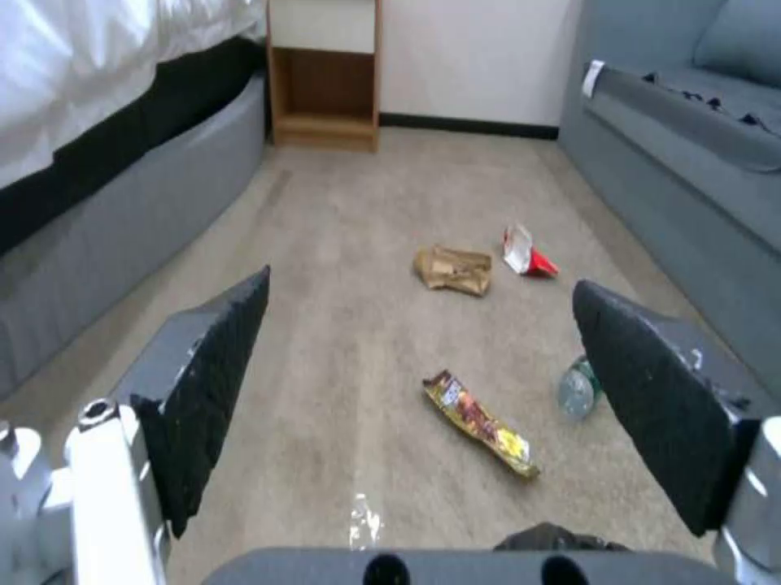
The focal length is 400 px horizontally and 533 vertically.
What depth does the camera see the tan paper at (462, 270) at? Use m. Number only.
0.929

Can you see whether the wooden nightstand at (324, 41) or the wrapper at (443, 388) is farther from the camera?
wooden nightstand

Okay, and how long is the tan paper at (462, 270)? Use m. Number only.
0.178

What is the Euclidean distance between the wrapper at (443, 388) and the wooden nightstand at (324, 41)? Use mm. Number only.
1117

